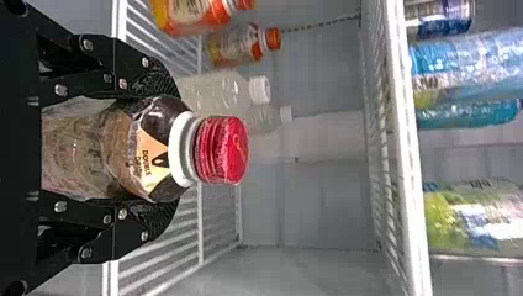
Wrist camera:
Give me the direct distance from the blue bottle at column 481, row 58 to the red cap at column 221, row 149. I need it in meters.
Estimated: 0.244 m.
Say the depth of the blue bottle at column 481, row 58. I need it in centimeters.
I'd estimate 23.3 cm.
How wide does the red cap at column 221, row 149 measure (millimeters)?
About 31 mm.
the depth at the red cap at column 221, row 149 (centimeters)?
Depth: 14.2 cm.
